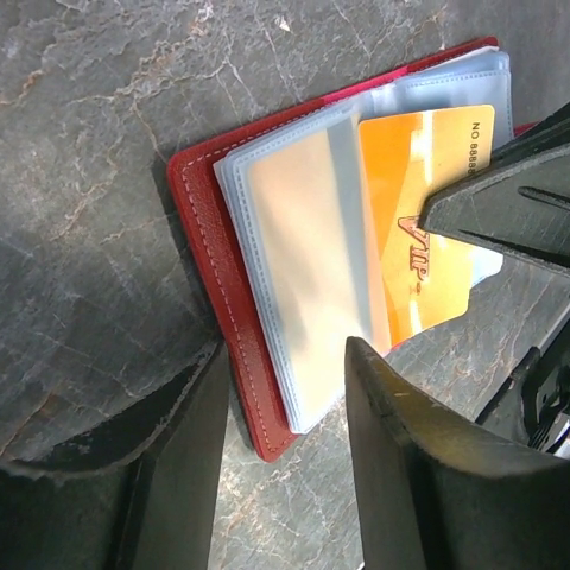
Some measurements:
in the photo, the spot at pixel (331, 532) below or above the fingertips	below
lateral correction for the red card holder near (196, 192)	left
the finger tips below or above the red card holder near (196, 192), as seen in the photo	below
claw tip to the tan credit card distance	8.6 cm
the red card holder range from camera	13.1 cm
